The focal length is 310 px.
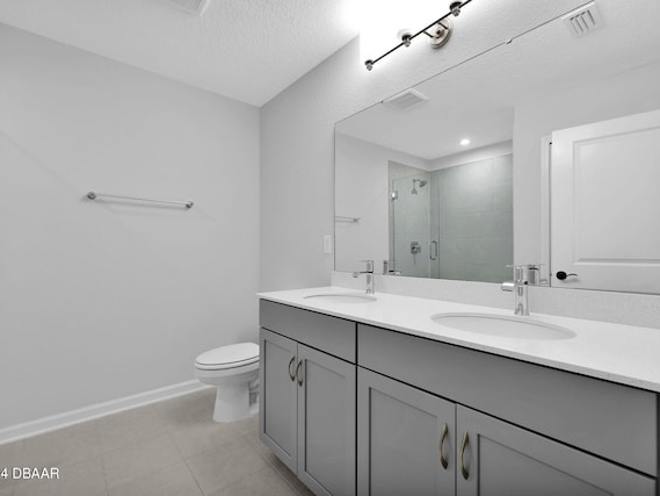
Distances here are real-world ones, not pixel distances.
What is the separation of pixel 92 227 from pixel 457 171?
227 centimetres

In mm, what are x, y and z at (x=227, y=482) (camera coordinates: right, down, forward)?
(-481, 1109, 1493)

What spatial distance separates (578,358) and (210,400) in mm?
2370

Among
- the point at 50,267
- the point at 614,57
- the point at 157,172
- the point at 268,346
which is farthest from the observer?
the point at 157,172

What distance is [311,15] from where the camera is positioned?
1713 millimetres

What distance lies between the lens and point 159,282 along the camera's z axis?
7.74 ft

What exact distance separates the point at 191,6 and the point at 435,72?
1.30 m

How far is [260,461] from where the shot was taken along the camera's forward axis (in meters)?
1.64

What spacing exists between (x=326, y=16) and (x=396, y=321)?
5.50 ft

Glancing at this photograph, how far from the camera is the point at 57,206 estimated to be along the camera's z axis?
6.51 ft

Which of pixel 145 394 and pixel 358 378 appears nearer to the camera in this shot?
pixel 358 378

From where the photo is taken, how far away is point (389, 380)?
1019 mm

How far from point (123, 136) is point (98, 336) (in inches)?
53.9

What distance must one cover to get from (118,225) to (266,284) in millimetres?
1159

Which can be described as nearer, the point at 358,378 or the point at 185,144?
the point at 358,378

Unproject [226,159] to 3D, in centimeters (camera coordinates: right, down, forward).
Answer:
(-87, -75, 267)

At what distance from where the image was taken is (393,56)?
165 centimetres

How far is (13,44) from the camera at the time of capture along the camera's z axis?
186 centimetres

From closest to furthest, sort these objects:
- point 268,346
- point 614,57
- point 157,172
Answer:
point 614,57
point 268,346
point 157,172

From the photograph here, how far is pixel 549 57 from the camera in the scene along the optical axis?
1121mm

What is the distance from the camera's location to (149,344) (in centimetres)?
231

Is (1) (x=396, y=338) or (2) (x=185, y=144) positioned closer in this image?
(1) (x=396, y=338)

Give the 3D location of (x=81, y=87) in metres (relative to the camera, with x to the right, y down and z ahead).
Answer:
(-1.60, -1.04, 2.06)
